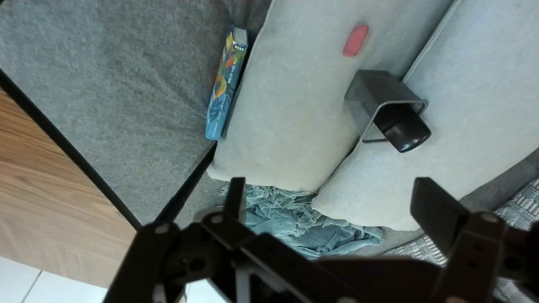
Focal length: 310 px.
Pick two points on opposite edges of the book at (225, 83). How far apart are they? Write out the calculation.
Real size ~ 26.2 cm
Edges: (210, 139), (241, 28)
Size in the image = sqrt((241 - 210)**2 + (139 - 28)**2) = 115 px
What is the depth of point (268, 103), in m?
0.63
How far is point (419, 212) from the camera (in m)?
0.15
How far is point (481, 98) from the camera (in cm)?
47.8
